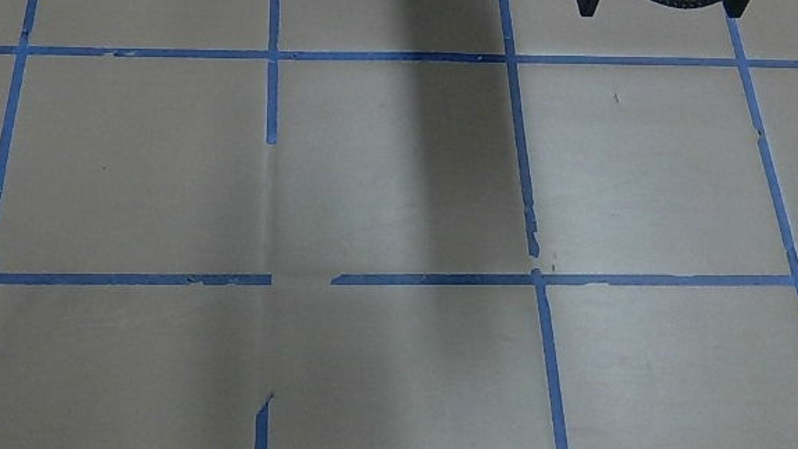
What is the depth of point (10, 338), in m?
0.815
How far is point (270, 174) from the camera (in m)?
0.904
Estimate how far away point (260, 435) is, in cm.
78.6
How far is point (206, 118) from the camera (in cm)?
93.7
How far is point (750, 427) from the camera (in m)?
0.804
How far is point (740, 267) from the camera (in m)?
0.875
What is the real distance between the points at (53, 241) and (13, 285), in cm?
5.2
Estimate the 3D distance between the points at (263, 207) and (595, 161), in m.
0.322
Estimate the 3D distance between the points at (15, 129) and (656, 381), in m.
0.622
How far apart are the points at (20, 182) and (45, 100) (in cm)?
8.9
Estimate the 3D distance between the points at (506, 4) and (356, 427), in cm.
46.6
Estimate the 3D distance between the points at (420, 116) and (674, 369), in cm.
32.4
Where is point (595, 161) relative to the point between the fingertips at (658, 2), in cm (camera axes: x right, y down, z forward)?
4.8, 10.8, 33.6
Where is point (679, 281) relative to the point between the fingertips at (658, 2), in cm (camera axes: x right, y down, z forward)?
10.6, 21.3, 27.3
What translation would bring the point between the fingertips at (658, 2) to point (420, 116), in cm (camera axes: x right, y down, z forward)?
-12.0, 6.3, 34.7
